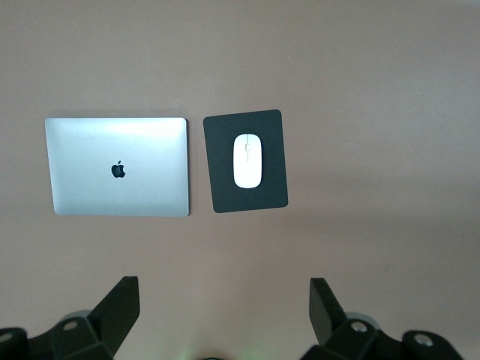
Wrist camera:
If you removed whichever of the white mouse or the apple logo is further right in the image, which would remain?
the apple logo
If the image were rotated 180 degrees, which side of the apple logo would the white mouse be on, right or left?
left
